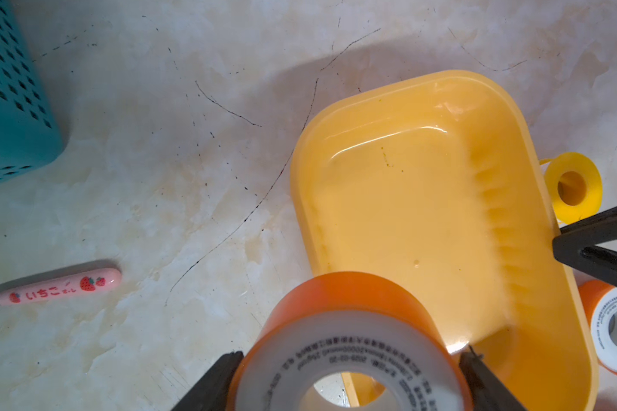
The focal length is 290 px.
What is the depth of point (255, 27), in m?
0.239
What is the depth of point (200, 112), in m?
0.232
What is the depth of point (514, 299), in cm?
24.2
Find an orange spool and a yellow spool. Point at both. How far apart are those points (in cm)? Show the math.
Orange spool: pixel (348, 323), depth ≈ 7.0 cm
Yellow spool: pixel (571, 172), depth ≈ 24.1 cm
Offset in the image plane ≈ 19.7 cm
Depth offset = 24.1 - 7.0 = 17.1 cm
Straight-line distance = sqrt(offset in the image plane^2 + depth offset^2) = sqrt(19.7^2 + 17.1^2) = 26.1 cm
